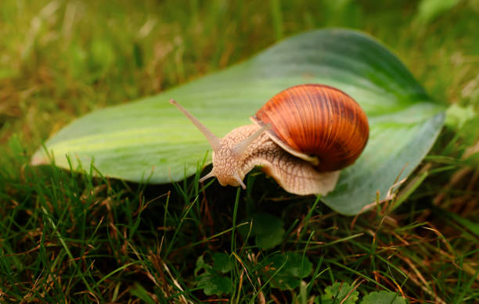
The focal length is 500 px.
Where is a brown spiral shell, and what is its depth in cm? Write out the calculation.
Location: (317, 123)
Edges: (264, 105), (365, 142)
Apparent size = sqrt((365 - 264)^2 + (142 - 105)^2) = 108 px
Physical size: about 3.6 cm
Depth = focal length * physical size / apparent size = 500 * 3.6 / 108 = 16.7 cm
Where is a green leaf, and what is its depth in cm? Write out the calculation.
Location: (242, 94)
Edges: (35, 154), (442, 107)
Apparent size = sqrt((442 - 35)^2 + (154 - 107)^2) = 410 px
Physical size: about 15.9 cm
Depth = focal length * physical size / apparent size = 500 * 15.9 / 410 = 19.4 cm
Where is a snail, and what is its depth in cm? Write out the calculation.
Location: (292, 141)
Edges: (212, 156), (367, 125)
Apparent size = sqrt((367 - 212)^2 + (156 - 125)^2) = 158 px
Physical size: about 5.3 cm
Depth = focal length * physical size / apparent size = 500 * 5.3 / 158 = 16.8 cm
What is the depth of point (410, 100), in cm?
20.8
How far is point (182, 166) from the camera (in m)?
0.163
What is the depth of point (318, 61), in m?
0.212
